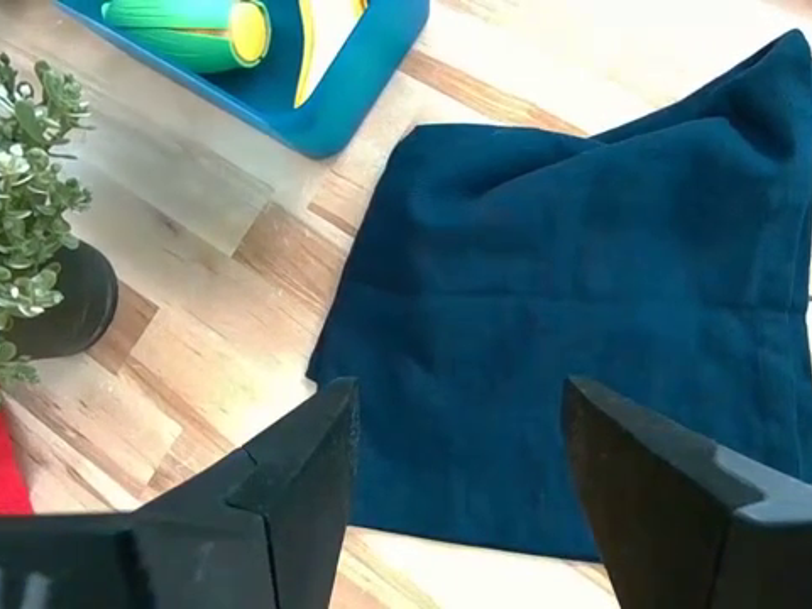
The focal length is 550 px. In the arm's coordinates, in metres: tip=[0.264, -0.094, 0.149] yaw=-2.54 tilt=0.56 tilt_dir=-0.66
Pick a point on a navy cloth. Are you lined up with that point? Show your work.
Navy cloth: pixel (586, 256)
Where the gripper would land: (499, 400)
Gap right in the picture ≈ 0.042 m
Gap up in the picture ≈ 0.066 m
Picture right, in the arm's axes = (cos(yaw), sin(yaw)) = (cos(-2.54), sin(-2.54)) = (-0.824, -0.566)
Picture up, in the arm's axes = (-sin(yaw), cos(yaw)) = (0.566, -0.824)
Move = gap right · picture right + gap up · picture up = 0.042 · (-0.824, -0.566) + 0.066 · (0.566, -0.824) = (0.003, -0.078) m
Goal = tip + move = (0.264, -0.094) + (0.003, -0.078) = (0.267, -0.172) m
Distance to move = √(0.003² + (-0.078)²) = 0.078 m
Lined up (within 0.02 m)? 0.078 ≥ 0.02, so no
